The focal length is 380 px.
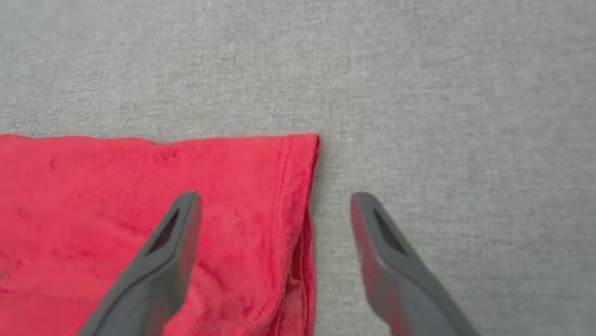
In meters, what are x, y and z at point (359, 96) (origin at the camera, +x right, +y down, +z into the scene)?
(0.031, -0.036, 0.198)

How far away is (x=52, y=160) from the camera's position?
0.211 m

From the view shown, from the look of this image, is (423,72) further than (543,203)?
Yes

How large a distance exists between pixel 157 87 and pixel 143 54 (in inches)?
1.31

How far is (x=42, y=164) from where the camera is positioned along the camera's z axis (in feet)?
0.692

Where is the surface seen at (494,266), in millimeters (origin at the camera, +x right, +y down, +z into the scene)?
(79, 40, 158)

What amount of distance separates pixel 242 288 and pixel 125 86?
15.3 cm

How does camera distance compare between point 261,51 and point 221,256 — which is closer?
point 221,256

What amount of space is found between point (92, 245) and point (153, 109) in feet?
0.279

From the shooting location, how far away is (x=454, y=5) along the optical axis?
21.2 centimetres

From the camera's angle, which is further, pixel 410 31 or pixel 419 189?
pixel 410 31

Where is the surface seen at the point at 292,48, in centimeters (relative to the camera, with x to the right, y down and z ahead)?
(-0.4, -6.8, 22.0)

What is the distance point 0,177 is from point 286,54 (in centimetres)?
18.6

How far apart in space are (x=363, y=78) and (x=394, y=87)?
1.7 centimetres

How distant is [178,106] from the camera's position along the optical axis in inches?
8.62

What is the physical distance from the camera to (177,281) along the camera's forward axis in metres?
0.080

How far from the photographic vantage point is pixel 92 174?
0.201m

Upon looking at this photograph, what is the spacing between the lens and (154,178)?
7.63 inches

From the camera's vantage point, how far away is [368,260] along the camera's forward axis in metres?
0.090

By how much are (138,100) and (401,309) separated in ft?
0.671

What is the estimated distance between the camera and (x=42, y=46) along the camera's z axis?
278mm
